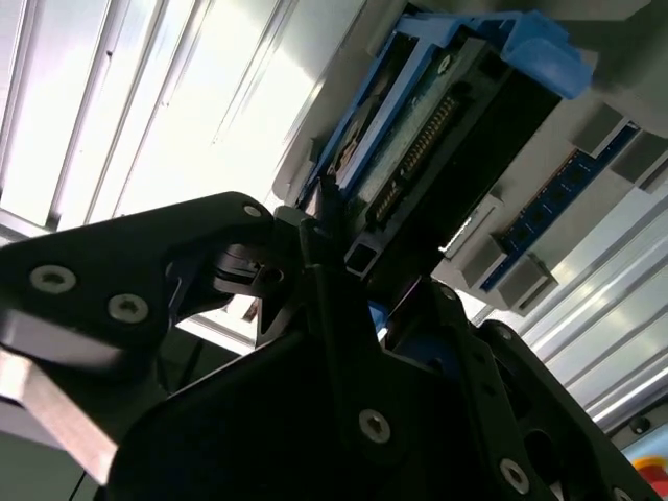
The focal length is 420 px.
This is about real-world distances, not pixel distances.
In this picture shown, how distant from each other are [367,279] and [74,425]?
80mm

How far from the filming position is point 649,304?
330 millimetres

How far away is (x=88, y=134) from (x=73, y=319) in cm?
25.5

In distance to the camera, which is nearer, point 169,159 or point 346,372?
point 346,372

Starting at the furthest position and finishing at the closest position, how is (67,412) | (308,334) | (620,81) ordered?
1. (620,81)
2. (308,334)
3. (67,412)

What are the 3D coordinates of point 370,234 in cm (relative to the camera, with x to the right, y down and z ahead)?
(1.1, -0.4, 12.0)

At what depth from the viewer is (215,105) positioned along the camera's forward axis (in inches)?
10.16

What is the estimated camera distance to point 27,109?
261 mm

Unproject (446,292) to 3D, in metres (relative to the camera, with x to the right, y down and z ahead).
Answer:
(0.033, 0.013, 0.120)

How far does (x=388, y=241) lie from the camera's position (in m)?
0.117

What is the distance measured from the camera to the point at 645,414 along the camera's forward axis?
1.242 ft

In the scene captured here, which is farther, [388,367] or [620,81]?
[620,81]

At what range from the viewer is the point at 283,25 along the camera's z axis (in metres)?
0.235

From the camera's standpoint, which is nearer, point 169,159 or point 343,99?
point 343,99

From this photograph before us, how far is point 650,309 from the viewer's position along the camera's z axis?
0.332 m

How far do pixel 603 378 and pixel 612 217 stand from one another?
16.9cm

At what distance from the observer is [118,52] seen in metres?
0.244

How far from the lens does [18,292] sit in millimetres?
61

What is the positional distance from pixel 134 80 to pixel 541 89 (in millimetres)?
240

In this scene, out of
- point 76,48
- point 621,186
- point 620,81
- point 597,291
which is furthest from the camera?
point 597,291

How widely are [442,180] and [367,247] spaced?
0.093 feet

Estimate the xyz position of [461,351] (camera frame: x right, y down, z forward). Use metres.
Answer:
(0.029, 0.023, 0.093)

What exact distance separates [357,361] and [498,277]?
0.232 m
